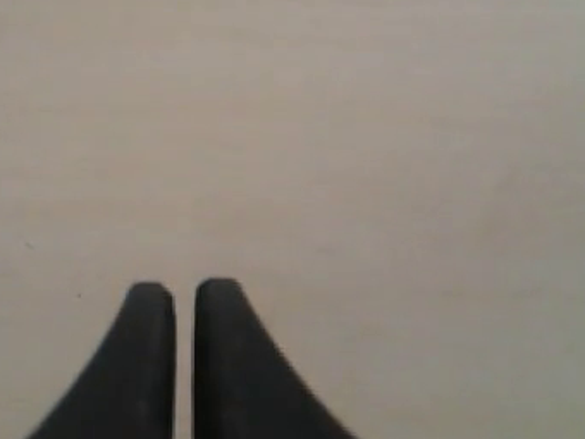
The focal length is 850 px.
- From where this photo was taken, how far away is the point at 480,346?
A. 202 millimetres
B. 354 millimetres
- B. 354 millimetres
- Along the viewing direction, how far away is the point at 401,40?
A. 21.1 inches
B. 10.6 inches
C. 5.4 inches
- A. 21.1 inches
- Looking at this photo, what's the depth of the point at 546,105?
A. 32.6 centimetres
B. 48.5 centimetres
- B. 48.5 centimetres
